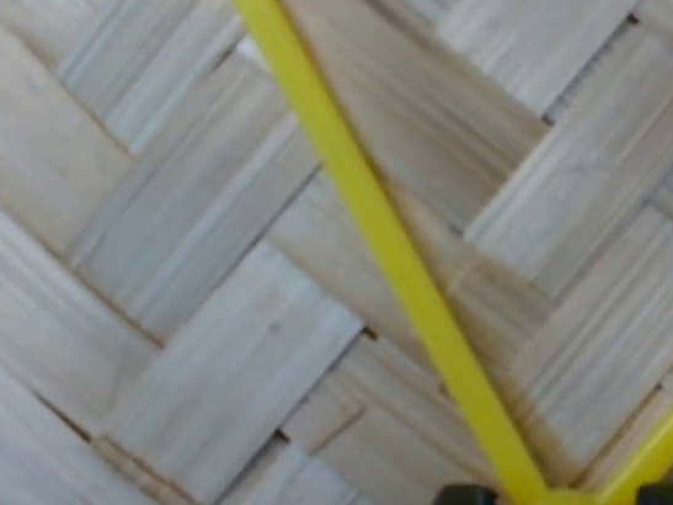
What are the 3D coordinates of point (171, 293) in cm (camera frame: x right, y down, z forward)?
(-1.5, 0.4, 10.8)

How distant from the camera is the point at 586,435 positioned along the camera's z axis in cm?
10.3

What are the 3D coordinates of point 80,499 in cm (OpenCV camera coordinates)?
(-2.4, 2.3, 11.1)

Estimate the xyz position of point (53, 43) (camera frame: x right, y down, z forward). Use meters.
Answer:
(-0.026, -0.019, 0.110)

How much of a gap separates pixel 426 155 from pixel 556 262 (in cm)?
1.6

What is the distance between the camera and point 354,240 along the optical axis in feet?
0.347

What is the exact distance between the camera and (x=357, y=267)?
0.106m

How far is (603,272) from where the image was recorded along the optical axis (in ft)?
0.337

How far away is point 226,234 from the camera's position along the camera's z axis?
10.7 centimetres

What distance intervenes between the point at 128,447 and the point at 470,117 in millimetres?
45

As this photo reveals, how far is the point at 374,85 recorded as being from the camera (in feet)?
0.345

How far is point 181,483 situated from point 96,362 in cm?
1.4

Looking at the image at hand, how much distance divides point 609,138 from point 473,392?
0.027m

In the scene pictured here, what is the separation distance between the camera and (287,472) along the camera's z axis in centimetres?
10.9

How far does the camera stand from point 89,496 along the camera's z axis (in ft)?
0.364

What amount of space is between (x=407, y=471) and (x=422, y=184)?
27mm

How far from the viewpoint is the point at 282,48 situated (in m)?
0.106
